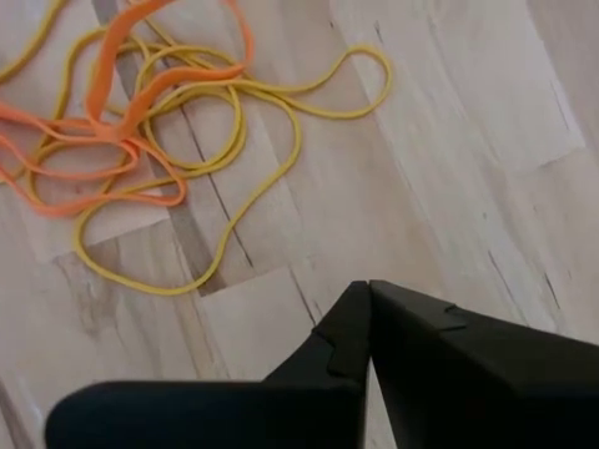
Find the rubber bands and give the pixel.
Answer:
[114, 137]

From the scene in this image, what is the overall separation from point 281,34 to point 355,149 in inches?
2.14

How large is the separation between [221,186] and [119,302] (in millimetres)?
54

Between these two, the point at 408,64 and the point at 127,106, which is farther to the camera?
the point at 408,64

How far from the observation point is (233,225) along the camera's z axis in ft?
0.49

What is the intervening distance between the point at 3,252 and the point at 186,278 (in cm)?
6.0

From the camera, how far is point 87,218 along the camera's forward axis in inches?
5.72

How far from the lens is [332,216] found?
0.506 ft

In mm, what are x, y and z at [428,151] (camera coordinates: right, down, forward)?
(53, -30, 161)

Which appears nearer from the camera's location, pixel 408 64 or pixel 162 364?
pixel 162 364

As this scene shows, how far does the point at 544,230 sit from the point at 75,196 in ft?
0.60

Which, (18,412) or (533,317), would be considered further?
(533,317)

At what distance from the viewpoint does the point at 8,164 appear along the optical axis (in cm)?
14.5

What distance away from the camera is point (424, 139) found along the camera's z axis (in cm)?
16.2

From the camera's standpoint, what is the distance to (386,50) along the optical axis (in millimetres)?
165

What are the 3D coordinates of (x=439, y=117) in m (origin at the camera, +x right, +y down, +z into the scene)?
(0.058, -0.044, 0.164)

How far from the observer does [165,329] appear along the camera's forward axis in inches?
5.65

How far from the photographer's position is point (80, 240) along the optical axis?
0.14 meters
